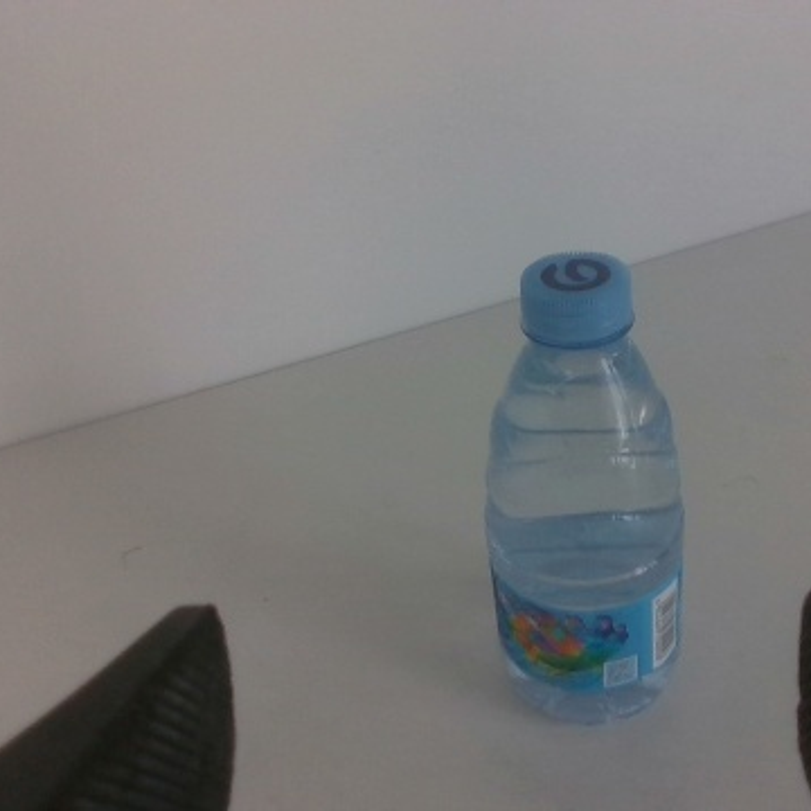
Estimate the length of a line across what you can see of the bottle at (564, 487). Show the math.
Actual span ≈ 6.3 cm
Edges: (485, 487), (681, 487)
Span in pixels = 681 - 485 = 196 px
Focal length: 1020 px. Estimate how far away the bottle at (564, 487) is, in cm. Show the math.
Distance = focal length * actual span / span in pixels = 1020 * 6.3 / 196 = 32.8 cm
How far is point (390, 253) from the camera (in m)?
0.572
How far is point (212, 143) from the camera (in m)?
0.502
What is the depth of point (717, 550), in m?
0.432
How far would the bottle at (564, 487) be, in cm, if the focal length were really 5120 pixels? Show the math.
Distance = focal length * actual span / span in pixels = 5120 * 6.3 / 196 = 164.6 cm
